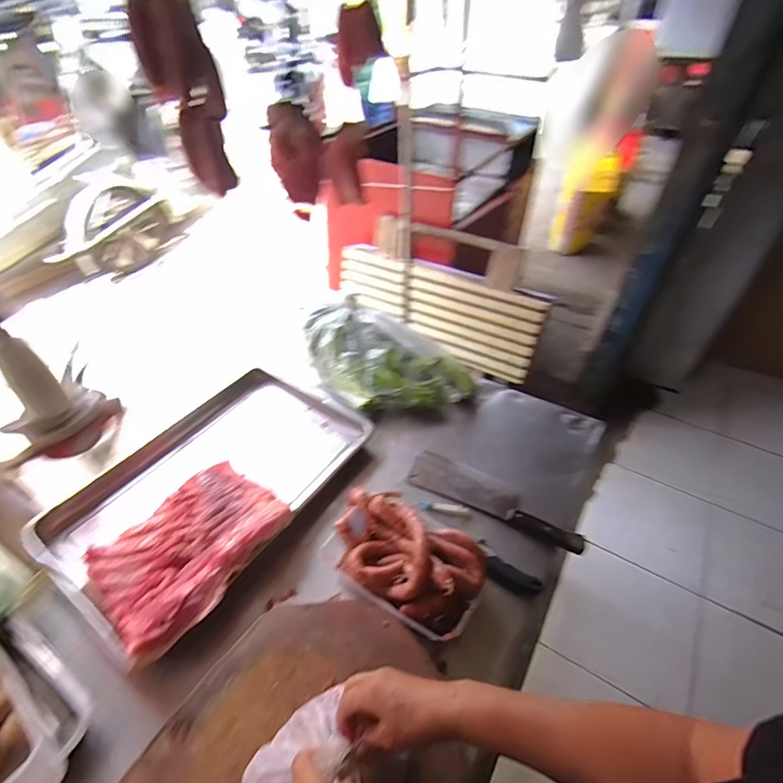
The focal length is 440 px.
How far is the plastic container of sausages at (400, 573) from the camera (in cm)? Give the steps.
Edges: (337, 519), (473, 603)
Physical span ~ 26.7 cm
Apparent span = sqrt((473 - 337)**2 + (603 - 519)**2) = 160 px
Distance from the camera = focal length * physical span / apparent span = 440 * 26.7 / 160 = 73.4 cm
